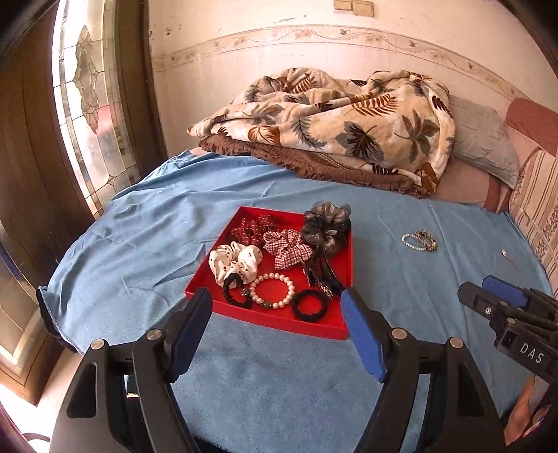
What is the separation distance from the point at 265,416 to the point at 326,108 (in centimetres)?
75.2

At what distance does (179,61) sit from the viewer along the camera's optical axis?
2.611 ft

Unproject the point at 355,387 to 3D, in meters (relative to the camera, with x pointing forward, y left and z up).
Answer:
(0.203, -0.098, -0.193)

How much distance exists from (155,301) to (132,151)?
0.985 m

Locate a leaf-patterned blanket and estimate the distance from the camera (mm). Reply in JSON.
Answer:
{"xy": [349, 118], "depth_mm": 530}

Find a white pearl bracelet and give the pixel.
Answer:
(273, 291)

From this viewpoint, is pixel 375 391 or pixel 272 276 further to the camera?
pixel 272 276

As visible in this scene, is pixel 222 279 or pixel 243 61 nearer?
pixel 222 279

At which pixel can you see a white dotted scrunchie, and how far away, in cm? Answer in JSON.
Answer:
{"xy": [234, 262], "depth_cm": 32.6}

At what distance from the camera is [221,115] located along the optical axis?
2.376 feet

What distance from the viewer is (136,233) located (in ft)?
1.431

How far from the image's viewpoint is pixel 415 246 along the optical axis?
39.9 centimetres

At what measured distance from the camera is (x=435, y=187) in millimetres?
546

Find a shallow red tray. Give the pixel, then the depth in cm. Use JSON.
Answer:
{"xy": [344, 272], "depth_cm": 35.4}

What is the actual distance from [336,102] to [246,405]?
2.517ft

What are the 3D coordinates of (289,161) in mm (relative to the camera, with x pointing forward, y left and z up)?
(655, -38, 229)

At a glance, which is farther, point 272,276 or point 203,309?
point 272,276

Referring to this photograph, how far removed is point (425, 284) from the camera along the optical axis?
1.062 feet

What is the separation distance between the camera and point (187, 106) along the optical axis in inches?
38.39

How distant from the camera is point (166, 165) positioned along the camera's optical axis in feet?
2.299

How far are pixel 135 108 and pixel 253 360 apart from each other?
4.010 ft

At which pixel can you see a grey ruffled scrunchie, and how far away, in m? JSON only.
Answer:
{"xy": [326, 223], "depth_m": 0.390}
